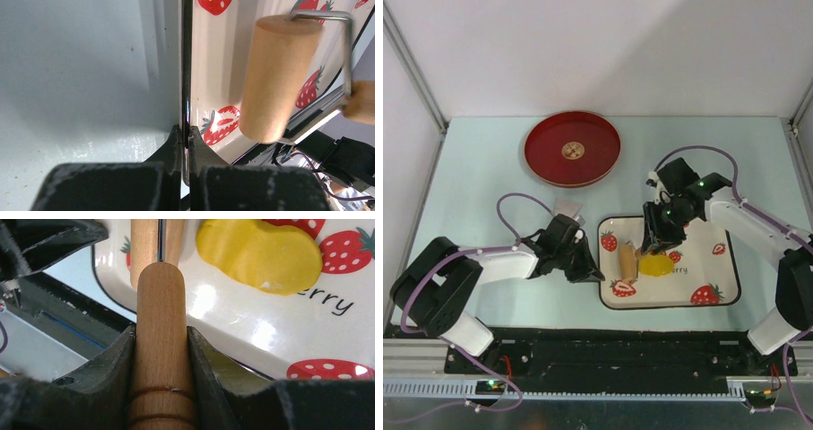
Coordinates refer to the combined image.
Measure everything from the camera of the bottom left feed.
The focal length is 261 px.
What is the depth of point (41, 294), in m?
0.399
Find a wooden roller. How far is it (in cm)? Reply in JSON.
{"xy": [145, 221], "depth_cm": 17.6}
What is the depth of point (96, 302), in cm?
36.1
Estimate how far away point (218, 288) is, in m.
0.241
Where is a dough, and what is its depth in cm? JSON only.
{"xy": [258, 251], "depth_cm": 19.2}
